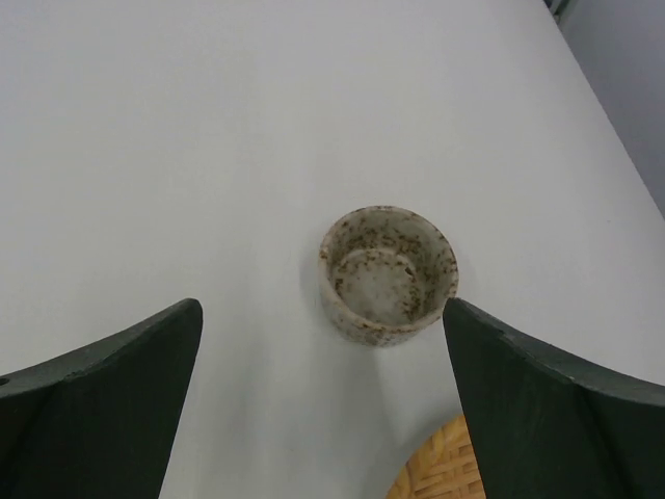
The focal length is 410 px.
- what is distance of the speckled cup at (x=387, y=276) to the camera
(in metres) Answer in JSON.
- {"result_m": 0.243}
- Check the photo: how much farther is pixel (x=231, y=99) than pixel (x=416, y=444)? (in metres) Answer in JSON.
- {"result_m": 0.105}
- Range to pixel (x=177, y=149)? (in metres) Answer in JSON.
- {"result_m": 0.280}
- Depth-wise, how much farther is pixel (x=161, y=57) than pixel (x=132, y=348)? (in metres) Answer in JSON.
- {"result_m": 0.226}
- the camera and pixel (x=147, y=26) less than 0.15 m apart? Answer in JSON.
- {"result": false}
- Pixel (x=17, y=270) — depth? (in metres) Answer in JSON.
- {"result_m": 0.226}
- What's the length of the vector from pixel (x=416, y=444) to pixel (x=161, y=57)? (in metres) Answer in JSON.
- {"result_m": 0.333}
